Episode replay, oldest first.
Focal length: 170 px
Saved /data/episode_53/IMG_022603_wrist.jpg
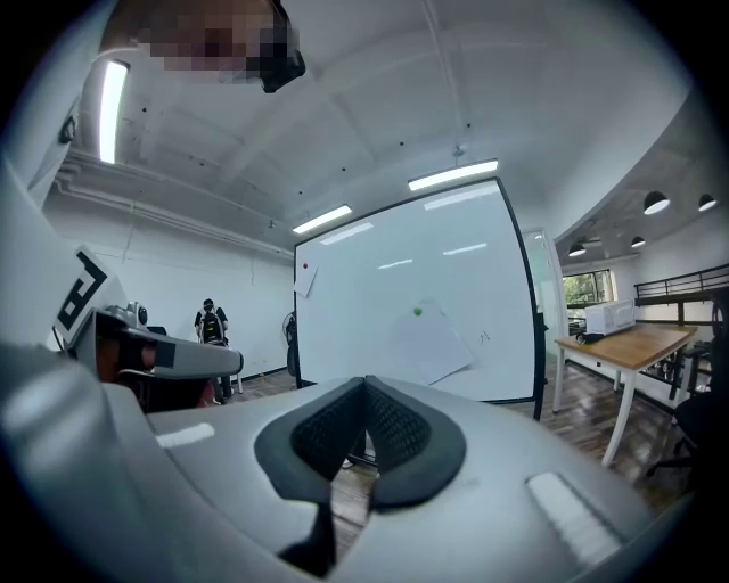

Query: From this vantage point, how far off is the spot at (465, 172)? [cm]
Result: 182 cm.
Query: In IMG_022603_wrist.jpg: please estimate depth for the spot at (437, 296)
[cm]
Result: 63 cm.
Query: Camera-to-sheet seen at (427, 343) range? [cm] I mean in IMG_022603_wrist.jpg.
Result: 63 cm.
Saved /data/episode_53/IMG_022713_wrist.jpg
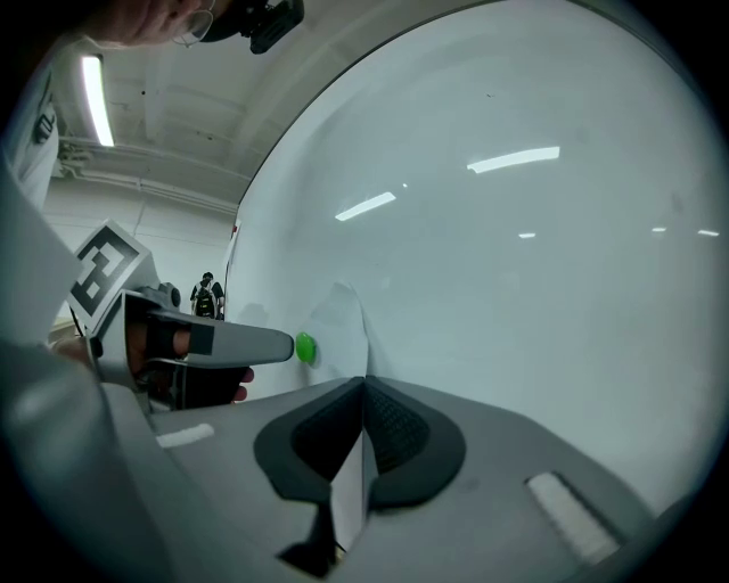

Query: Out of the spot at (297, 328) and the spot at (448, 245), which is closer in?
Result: The spot at (448, 245).
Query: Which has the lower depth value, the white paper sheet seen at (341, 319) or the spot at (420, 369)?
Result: The spot at (420, 369).
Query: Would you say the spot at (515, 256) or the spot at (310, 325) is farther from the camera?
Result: The spot at (310, 325).
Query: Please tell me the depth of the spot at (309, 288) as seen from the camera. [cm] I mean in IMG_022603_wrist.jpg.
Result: 97 cm.
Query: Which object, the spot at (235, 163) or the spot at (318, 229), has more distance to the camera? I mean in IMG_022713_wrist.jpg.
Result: The spot at (235, 163).
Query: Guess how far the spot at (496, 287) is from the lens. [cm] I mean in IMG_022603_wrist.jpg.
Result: 53 cm.
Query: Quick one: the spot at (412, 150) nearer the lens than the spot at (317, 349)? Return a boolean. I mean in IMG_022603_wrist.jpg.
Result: False
